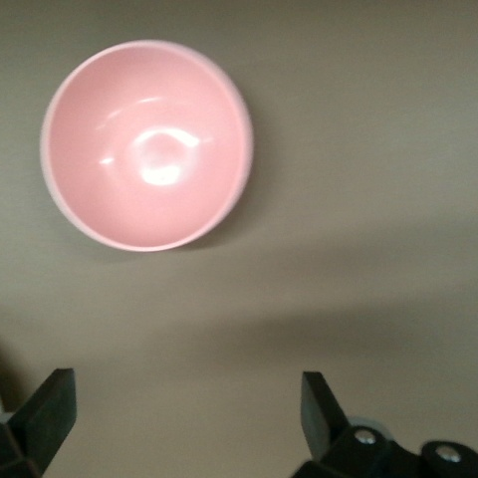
(1) State the up/down offset of the pink bowl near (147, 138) from the gripper's pointing line in the gripper frame. I need it in centimetres. Round it. Number only. Use signs: + is down.
Solution: -12
(2) how far forward must the claw go to be level with the pink bowl
I need it in centimetres. Round it. Number only.
Solution: 15
(3) Which side would I find the pink bowl on relative to my fingers, left or right?
Solution: left
